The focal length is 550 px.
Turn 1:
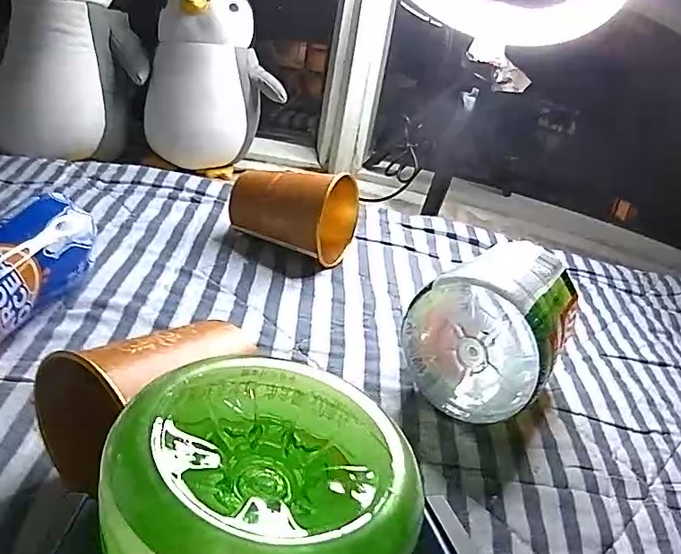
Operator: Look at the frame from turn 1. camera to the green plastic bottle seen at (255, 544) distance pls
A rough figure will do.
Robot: roughly 78 mm
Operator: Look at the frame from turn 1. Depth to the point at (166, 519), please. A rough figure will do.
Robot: roughly 79 mm
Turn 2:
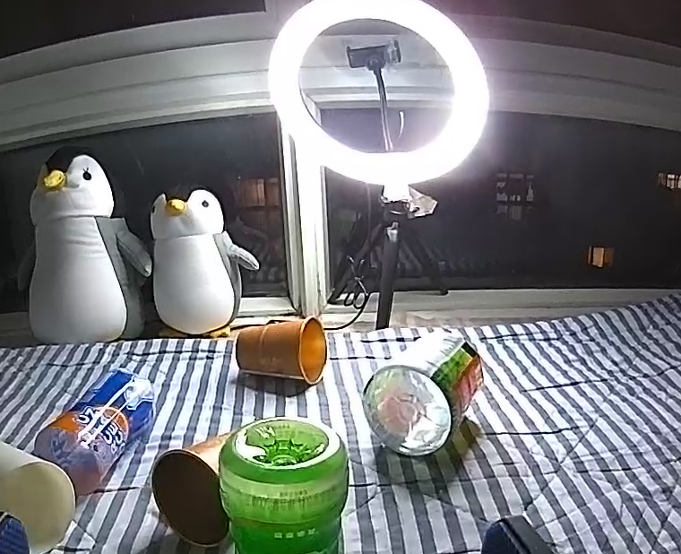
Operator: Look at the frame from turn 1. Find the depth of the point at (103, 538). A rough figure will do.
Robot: roughly 87 mm
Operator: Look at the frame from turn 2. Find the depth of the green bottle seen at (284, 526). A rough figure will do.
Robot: roughly 239 mm
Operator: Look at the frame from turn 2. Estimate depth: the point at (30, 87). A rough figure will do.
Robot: roughly 708 mm
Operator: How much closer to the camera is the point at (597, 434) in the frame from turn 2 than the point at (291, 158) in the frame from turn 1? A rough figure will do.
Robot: 179 mm
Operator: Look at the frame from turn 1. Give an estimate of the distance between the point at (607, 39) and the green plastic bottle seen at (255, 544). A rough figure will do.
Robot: roughly 706 mm
